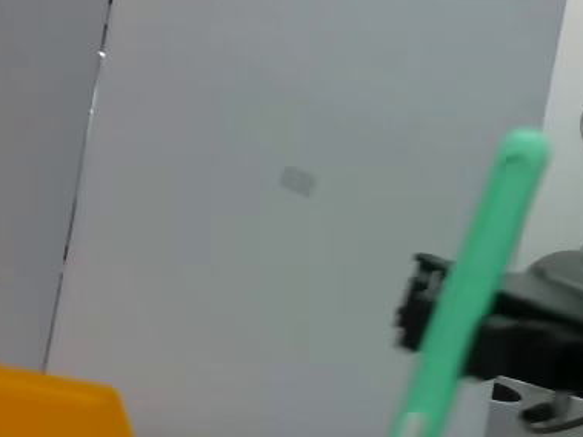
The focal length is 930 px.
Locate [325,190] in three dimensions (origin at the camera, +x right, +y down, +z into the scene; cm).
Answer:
(3.0, -2.6, 84.1)

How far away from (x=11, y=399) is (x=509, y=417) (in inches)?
49.25

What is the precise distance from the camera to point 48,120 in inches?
31.42

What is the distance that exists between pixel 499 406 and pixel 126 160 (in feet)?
3.217

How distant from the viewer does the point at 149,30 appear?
86.0 cm

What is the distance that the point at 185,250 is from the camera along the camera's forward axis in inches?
33.56

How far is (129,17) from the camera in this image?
862 millimetres

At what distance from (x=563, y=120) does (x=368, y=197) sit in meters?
1.305

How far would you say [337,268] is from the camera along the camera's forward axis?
0.838 m

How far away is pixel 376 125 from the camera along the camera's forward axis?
0.837 meters

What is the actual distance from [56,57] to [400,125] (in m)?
0.301

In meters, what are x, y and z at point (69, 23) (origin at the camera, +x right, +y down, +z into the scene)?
(-0.188, -0.165, 0.806)

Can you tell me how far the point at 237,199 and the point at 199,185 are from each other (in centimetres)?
3.7

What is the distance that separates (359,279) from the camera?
0.836m

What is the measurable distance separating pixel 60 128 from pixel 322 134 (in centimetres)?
22.9

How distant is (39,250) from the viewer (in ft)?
2.679

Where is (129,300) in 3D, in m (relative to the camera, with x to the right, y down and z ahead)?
(-0.148, 0.075, 0.856)

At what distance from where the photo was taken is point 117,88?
862mm
